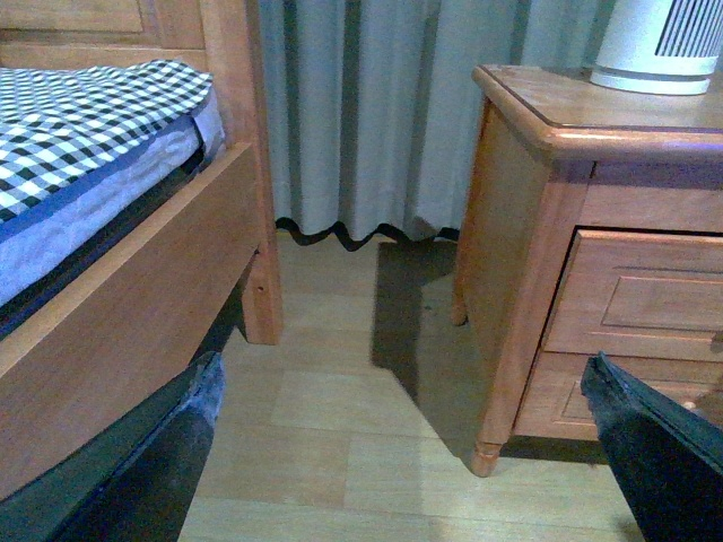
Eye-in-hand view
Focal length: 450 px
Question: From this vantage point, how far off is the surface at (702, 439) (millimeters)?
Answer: The distance from the camera to the surface at (702, 439) is 72 millimeters.

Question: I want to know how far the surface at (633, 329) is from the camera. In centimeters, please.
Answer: Relative to the camera, the surface at (633, 329) sits at a depth of 45.7 centimeters.

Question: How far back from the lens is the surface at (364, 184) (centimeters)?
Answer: Seen from the camera, the surface at (364, 184) lies at a depth of 105.4 centimeters.

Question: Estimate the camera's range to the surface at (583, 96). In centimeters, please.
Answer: The range from the camera to the surface at (583, 96) is 49.3 centimeters.

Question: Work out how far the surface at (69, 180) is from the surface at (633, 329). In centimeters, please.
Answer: In the real scene, the surface at (69, 180) and the surface at (633, 329) are separated by 51.8 centimeters, point to point.

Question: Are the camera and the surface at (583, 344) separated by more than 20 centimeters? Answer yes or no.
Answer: yes

